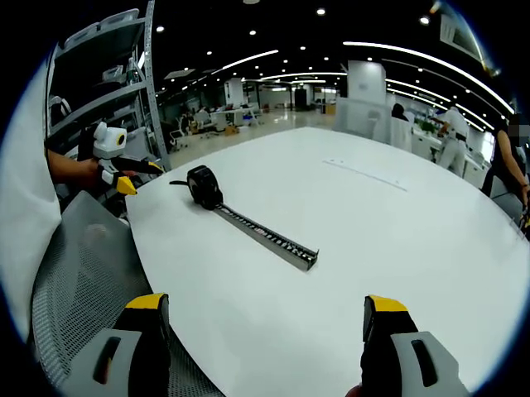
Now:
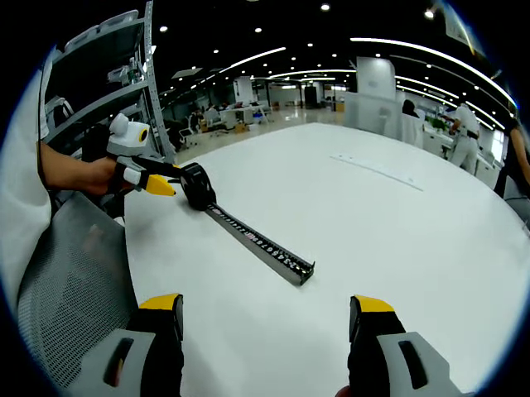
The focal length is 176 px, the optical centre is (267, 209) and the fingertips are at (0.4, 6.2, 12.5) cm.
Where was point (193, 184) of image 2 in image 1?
[202, 185]
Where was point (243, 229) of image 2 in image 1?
[253, 225]
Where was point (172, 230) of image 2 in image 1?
[182, 227]
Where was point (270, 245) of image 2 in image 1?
[278, 238]
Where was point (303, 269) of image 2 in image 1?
[309, 256]
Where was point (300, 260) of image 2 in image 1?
[305, 249]
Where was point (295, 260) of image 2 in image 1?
[301, 250]
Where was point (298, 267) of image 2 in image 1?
[304, 255]
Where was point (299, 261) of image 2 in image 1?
[305, 250]
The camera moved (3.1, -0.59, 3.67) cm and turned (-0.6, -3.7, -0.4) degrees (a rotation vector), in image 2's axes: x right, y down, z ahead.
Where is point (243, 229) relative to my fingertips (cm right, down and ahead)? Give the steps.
Same point in image 1: (253, 225)
Lens distortion: small
Corrected for the turn = (253, 225) rotated by (0.6, 3.7, 0.4) degrees = (264, 223)
Disparity in x = 264 - 243 = 21 px
Pixels from centre = 264 - 267 = -3 px
Depth = (focal length × move right - pixels from centre × move ahead) / disparity = (176 × 3.1 - (-3) × 3.67) / 21 = (545.6 - (-11.01)) / 21 = 556.61 / 21 = 26.5 cm
Right of the camera = (x - centre x) × depth / focal length = (243 - 267) × 26.5 / 176 = -3.6 cm
Down from the camera = (y - centre y) × depth / focal length = (229 - 209) × 26.5 / 176 = 3.0 cm
Offset = (right, down, depth) - fingertips = (-3.6, 3.0, 26.5) - (0.4, 6.2, 12.5) = (-4.0, -3.2, 14.0) cm
Is that point where the fingertips would close? no
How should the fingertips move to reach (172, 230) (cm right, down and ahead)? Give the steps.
Same point in image 1: (182, 227)
Lens distortion: too large to triangulate
Depth ≈ 30.1 cm
Right of the camera ≈ -18.2 cm
Down from the camera ≈ 4.1 cm
Offset = (right, down, depth) - fingertips = (-18.2, 4.1, 30.1) - (0.4, 6.2, 12.5) = (-18.6, -2.1, 17.6) cm
Is that point where the fingertips would close? no
